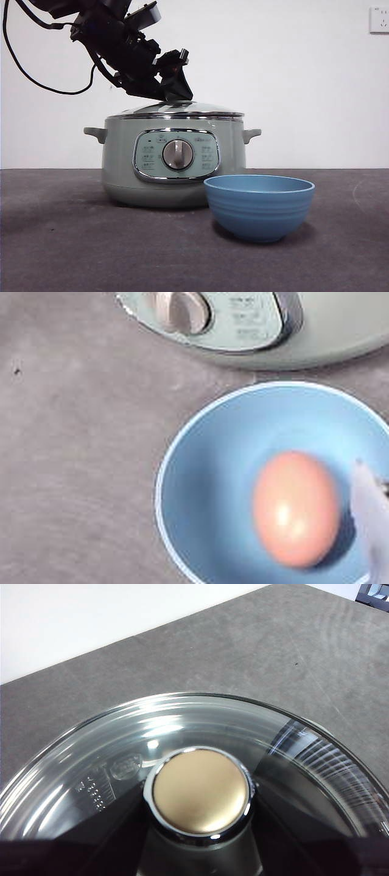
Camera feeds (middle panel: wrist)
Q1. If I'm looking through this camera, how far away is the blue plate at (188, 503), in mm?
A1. 371 mm

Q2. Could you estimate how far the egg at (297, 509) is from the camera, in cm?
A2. 35.1 cm

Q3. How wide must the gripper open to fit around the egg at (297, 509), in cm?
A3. 4.3 cm

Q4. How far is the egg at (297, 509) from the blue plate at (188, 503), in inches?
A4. 2.2 in

